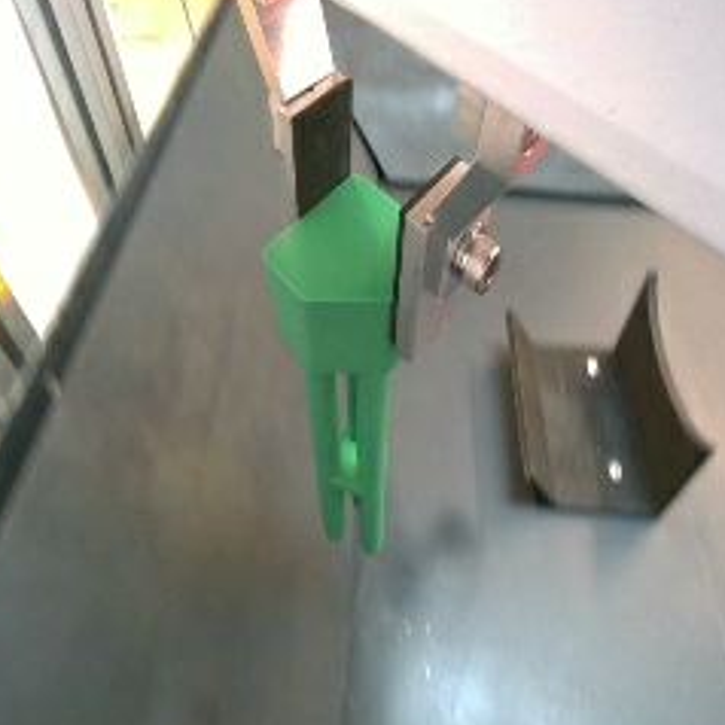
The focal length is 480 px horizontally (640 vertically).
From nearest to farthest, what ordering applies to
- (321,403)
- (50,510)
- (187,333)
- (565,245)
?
(321,403)
(50,510)
(187,333)
(565,245)

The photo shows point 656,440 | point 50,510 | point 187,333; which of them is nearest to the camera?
point 50,510

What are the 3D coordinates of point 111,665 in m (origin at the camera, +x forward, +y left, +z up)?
(0.204, 0.112, -0.101)

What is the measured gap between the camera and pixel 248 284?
13.39 inches

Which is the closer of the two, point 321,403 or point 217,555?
point 321,403

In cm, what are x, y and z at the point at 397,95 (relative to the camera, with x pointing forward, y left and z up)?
(54.8, -4.0, 23.0)

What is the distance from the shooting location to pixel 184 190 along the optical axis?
32.5 centimetres

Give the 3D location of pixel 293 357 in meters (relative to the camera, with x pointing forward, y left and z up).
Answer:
(0.350, 0.051, 0.002)

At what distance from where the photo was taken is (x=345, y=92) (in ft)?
0.443

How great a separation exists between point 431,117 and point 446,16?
0.500 meters

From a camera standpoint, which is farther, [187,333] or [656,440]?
[656,440]

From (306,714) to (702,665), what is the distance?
25.1 cm

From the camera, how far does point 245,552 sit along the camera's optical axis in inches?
10.65

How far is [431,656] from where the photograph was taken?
308 millimetres

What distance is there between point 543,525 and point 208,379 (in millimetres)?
250

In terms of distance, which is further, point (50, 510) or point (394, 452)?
point (394, 452)

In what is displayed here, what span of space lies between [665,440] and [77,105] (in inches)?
17.77

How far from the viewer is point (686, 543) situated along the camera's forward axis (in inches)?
13.59

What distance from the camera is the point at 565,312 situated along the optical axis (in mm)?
453

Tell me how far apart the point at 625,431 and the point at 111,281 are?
0.377 meters

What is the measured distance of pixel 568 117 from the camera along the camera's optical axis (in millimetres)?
70

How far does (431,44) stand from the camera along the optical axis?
3.23 inches

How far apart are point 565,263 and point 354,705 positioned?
368mm
